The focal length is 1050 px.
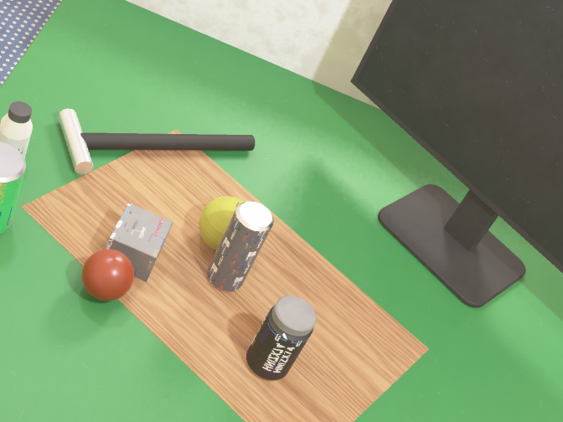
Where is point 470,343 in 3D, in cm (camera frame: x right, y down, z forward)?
(27.7, 19.5, 155.4)

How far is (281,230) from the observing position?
1.577m

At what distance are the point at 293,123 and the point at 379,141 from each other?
0.526ft

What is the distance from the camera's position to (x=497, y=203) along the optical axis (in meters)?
1.604

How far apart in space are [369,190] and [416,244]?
5.10 inches

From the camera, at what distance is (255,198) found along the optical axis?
160.5cm

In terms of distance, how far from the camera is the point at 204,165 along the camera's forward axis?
1616 mm

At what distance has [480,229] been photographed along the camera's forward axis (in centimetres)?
165.3

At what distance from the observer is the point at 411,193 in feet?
5.691

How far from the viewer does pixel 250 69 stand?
1.834m

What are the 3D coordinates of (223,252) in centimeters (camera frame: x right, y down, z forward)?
(-7.8, 5.5, 140.8)

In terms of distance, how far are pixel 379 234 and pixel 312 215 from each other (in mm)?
112

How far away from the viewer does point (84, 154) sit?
150.0 centimetres

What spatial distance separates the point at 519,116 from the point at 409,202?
26.2cm

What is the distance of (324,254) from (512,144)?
31.9 cm

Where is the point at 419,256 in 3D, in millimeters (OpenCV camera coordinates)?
(213, 71, 1635)

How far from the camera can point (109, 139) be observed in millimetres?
1545
